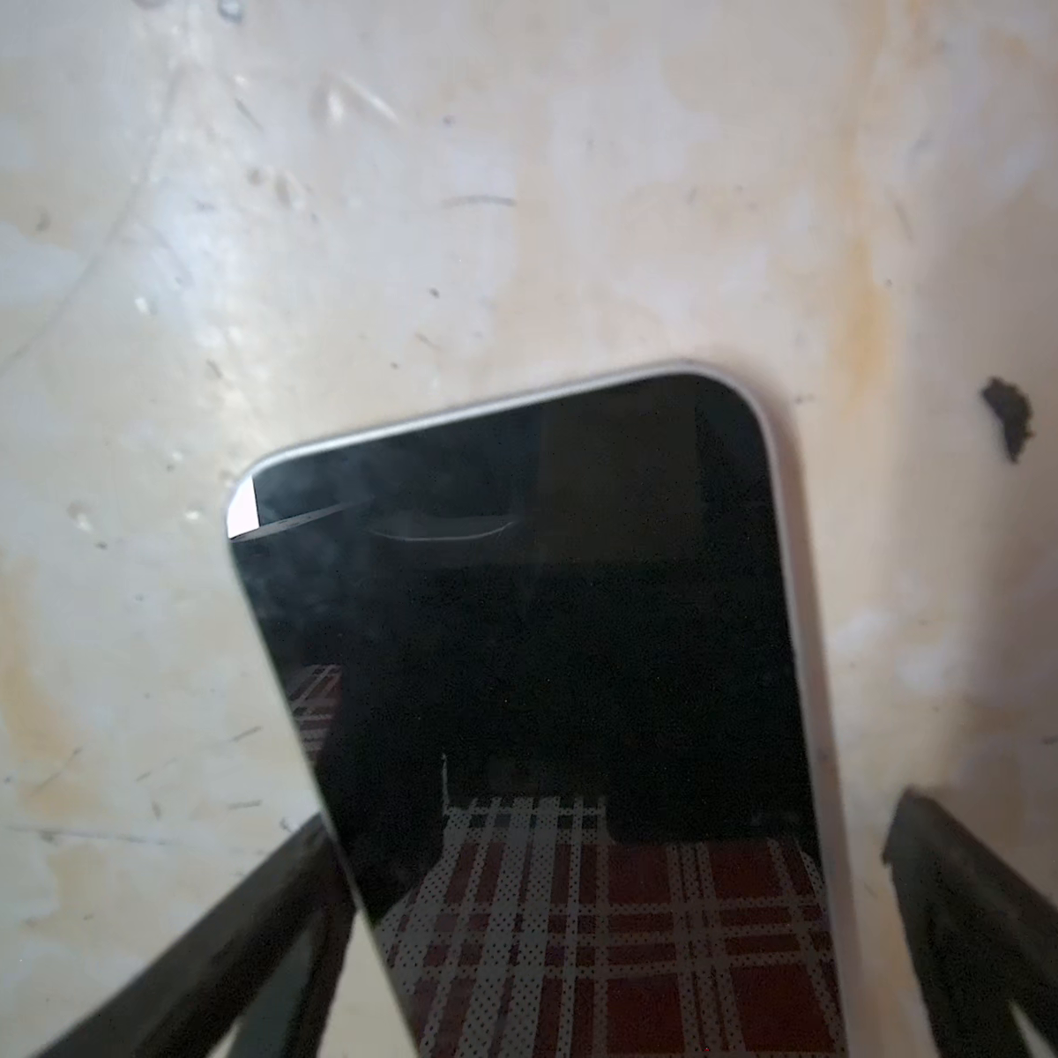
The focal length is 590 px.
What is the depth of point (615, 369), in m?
0.081
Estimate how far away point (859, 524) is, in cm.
8.9
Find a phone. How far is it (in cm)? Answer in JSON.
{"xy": [518, 575], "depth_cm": 8.5}
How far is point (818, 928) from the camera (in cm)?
10.0
